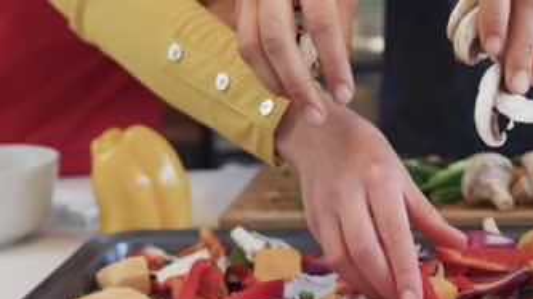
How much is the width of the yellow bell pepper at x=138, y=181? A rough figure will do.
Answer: about 8 centimetres
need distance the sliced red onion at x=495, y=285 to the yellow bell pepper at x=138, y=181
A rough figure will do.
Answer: about 35 centimetres
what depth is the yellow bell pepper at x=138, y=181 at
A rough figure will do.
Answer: about 110 centimetres
